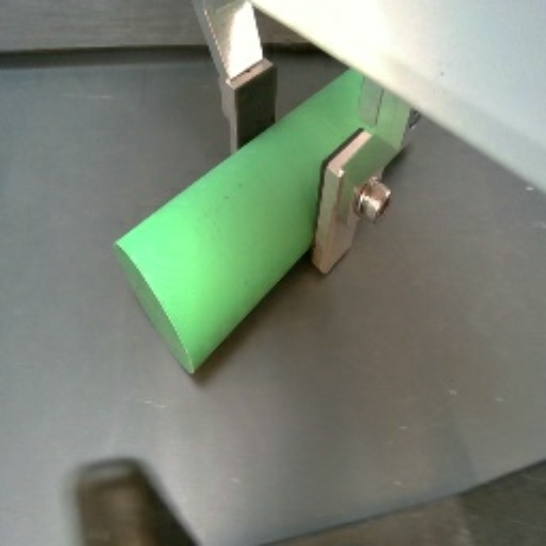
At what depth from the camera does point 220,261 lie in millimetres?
114

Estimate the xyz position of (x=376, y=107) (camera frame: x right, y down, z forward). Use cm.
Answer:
(3.7, -4.2, 11.1)

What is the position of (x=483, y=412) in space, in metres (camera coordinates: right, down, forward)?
(0.074, 0.035, 0.114)

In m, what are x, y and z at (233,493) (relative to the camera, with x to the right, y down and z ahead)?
(-0.010, 0.049, 0.099)

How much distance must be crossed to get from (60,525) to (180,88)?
0.574ft

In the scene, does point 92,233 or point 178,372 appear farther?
point 92,233

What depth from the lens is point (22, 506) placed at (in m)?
0.10

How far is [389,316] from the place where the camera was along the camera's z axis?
0.428 feet

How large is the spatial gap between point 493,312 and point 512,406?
0.03 meters

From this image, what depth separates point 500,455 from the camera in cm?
10.7

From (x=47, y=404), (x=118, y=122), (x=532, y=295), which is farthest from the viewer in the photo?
(x=118, y=122)

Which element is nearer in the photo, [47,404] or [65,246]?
[47,404]

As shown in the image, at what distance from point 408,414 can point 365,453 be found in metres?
0.02

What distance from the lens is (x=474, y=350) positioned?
0.12 metres

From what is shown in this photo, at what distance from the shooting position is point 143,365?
0.12 meters

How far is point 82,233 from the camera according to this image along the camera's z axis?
14.4 centimetres

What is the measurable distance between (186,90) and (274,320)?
131mm

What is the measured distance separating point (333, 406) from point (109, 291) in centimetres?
9.1

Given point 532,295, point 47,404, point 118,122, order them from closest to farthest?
point 47,404
point 532,295
point 118,122

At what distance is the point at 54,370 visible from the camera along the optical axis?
0.11 meters

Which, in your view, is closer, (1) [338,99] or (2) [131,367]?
(2) [131,367]

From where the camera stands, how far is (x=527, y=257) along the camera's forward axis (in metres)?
0.15
